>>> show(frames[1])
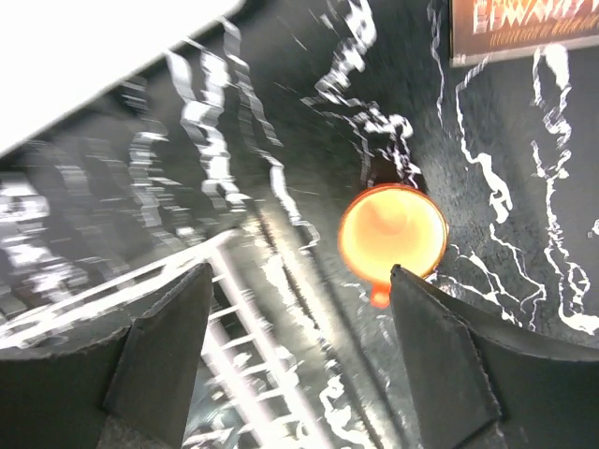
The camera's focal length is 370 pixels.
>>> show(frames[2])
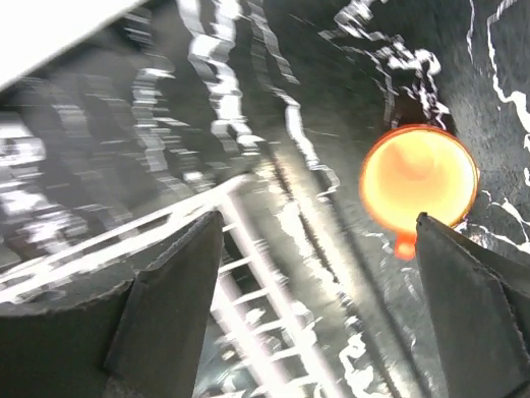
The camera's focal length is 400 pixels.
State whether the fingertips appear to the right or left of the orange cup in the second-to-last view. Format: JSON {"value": "left"}
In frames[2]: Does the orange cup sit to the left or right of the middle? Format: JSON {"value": "right"}
